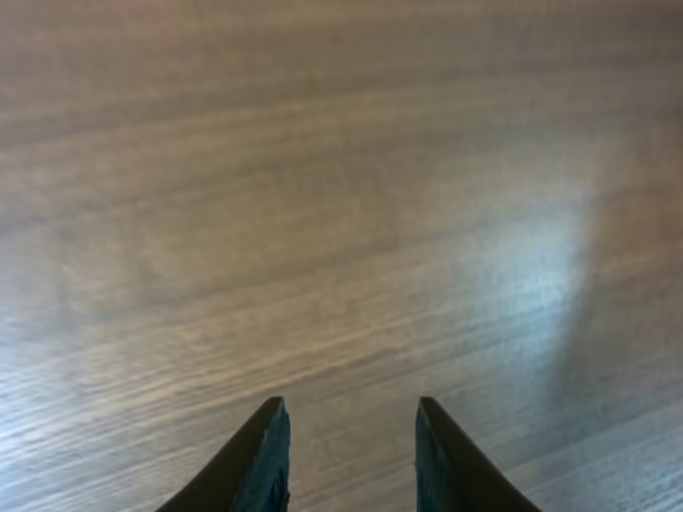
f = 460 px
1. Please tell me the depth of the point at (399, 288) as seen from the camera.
~0.256 m
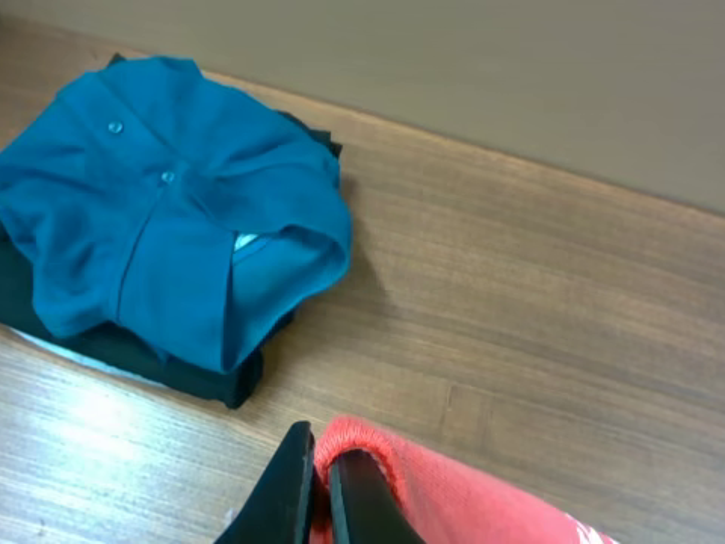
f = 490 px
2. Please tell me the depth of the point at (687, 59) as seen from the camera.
~0.429 m
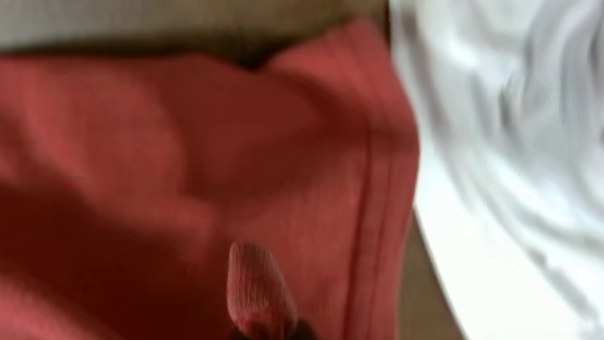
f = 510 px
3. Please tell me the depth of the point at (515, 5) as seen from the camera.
~0.157 m
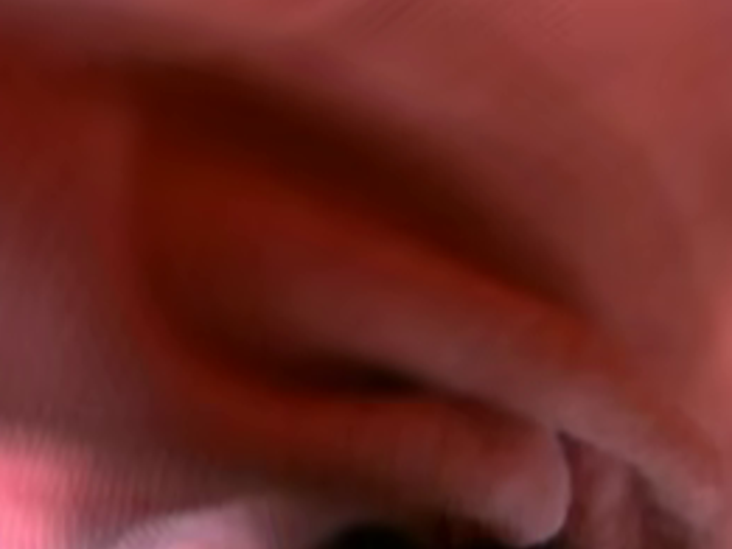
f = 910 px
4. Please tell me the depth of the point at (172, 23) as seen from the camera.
~0.081 m
